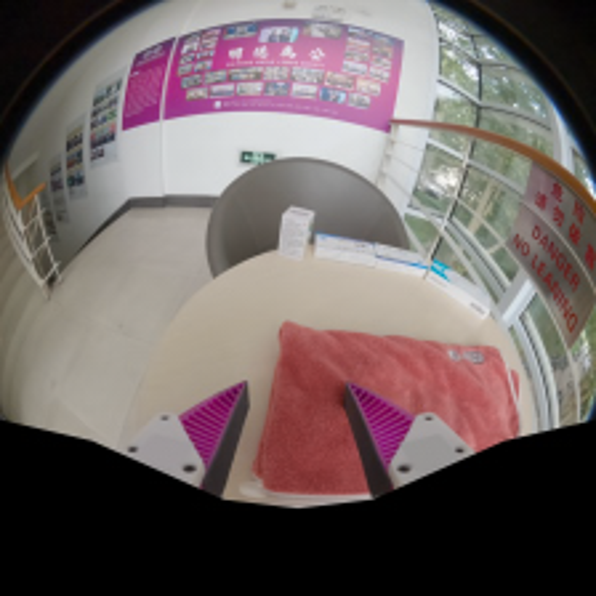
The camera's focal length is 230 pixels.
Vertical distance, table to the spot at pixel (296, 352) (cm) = 3.4
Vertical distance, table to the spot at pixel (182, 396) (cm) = 0.0
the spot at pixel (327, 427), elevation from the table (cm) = 3.6
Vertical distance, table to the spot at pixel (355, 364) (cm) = 3.1
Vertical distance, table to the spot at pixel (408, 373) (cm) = 2.5
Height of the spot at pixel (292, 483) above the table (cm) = 3.5
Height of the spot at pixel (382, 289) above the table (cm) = 0.0
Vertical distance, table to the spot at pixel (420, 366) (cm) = 2.7
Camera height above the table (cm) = 21.9
